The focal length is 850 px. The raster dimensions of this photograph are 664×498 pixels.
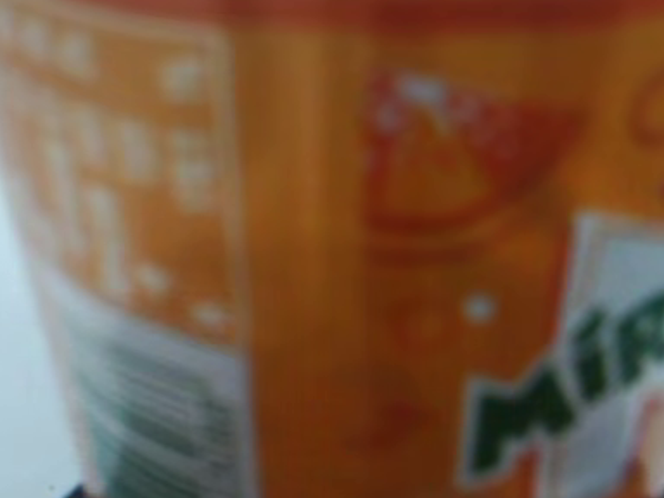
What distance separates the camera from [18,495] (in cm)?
23.3

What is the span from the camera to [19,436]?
0.824 ft

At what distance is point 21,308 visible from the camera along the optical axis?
0.30 metres

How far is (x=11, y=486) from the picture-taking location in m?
0.24

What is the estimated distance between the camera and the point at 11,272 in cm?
32.0
